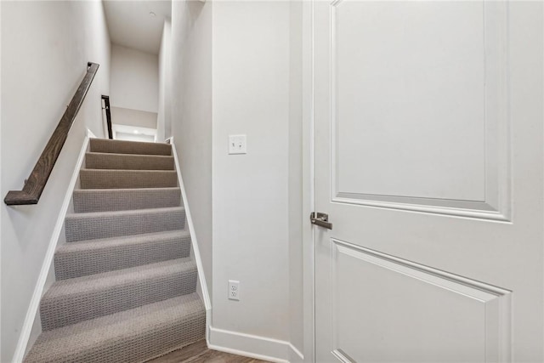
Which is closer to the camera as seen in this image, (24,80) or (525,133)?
(525,133)

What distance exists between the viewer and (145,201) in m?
2.13

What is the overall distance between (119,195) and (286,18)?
6.43 feet

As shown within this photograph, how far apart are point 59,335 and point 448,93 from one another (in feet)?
6.66

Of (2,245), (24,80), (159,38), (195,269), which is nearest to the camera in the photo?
(2,245)

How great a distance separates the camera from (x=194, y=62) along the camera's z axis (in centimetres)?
183

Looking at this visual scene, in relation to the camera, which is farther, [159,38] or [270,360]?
[159,38]

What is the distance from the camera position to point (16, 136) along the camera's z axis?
40.7 inches

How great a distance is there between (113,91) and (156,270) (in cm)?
483

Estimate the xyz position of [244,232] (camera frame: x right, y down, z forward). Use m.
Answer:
(-0.17, 0.31, 1.32)

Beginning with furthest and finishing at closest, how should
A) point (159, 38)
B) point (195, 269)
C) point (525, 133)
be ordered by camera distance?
point (159, 38) → point (195, 269) → point (525, 133)

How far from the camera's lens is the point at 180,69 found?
2.46 metres

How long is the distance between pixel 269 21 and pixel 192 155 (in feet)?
3.79

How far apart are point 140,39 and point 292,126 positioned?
5.34 meters

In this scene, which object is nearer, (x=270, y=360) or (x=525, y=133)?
(x=525, y=133)

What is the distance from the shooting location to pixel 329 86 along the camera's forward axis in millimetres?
995

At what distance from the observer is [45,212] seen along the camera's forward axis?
1.35 metres

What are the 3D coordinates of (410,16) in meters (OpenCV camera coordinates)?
(0.45, -0.54, 0.72)

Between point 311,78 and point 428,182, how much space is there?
27.8 inches

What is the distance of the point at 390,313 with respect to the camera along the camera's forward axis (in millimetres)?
779

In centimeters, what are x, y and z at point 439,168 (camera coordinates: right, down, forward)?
(50, -4, 65)

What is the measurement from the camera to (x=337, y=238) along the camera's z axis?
972 millimetres

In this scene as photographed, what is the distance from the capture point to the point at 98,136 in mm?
3076
